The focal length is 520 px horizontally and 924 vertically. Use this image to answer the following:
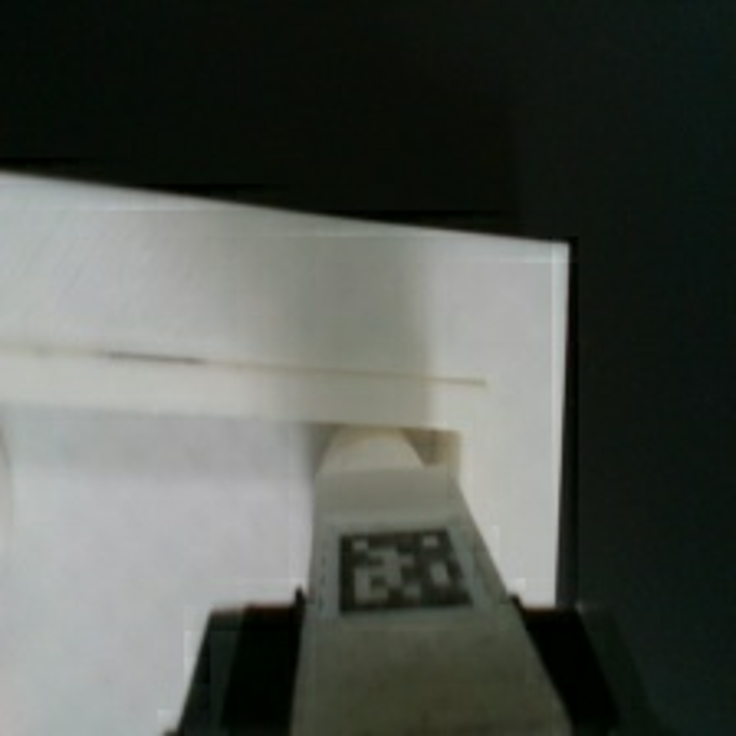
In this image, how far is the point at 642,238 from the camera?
0.162 metres

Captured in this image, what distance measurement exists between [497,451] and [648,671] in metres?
0.087

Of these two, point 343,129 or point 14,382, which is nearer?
point 14,382

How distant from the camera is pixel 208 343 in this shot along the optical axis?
119mm

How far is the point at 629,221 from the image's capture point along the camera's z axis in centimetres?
16.2

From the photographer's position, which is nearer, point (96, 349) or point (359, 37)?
point (96, 349)

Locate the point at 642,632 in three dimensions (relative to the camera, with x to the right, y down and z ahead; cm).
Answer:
(8.9, 5.0, 17.2)

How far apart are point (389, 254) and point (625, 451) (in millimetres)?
93

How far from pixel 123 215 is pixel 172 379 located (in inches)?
0.90

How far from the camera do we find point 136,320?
0.384 feet

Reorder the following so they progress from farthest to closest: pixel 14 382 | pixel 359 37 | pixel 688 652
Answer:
pixel 688 652
pixel 359 37
pixel 14 382

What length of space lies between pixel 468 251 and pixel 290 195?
52 mm

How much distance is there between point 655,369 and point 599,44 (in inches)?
2.36

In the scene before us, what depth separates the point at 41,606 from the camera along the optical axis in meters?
0.141

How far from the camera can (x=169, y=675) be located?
0.148 metres

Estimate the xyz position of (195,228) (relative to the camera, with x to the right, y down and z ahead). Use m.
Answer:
(-0.040, -0.017, 0.117)

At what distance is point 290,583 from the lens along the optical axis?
0.151 metres

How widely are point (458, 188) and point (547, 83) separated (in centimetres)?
3.2

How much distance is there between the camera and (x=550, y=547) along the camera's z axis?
135 millimetres

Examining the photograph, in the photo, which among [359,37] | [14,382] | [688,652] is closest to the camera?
[14,382]

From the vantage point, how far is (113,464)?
14.1 centimetres

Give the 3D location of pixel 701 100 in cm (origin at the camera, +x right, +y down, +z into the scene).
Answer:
(10.2, -4.6, 16.2)

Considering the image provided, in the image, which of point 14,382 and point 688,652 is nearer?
point 14,382
